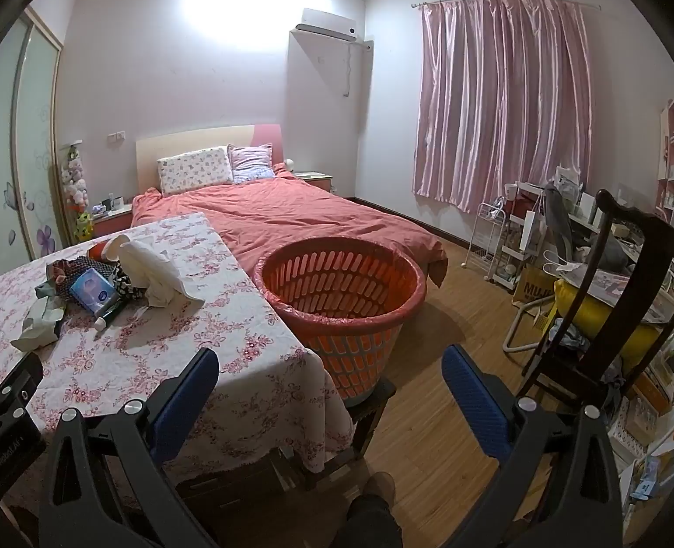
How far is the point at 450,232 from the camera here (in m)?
2.533

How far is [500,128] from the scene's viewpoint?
5.604ft

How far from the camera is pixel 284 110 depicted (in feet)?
7.980

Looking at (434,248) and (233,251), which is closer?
(233,251)

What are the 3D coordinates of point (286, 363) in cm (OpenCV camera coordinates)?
(-4.7, 8.5, 24.2)

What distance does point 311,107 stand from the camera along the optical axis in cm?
257.9

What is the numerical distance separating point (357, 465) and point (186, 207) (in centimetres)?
176.6

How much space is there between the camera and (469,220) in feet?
7.613

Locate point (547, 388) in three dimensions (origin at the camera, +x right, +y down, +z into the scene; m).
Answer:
(0.944, 0.510, 0.853)

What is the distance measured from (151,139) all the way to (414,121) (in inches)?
101.66

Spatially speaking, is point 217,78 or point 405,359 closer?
point 405,359

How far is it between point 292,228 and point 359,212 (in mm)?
463

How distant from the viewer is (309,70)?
2344mm

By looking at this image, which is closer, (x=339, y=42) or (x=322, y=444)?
(x=322, y=444)

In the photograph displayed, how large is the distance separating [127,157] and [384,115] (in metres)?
2.743

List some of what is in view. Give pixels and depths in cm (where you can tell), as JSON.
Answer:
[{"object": "orange slotted basket", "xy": [339, 293], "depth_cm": 58.3}, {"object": "red cover", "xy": [288, 215], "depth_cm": 147.5}, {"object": "dark wooden chair", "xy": [602, 302]}]

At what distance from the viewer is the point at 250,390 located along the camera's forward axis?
0.734ft

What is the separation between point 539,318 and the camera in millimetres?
1355
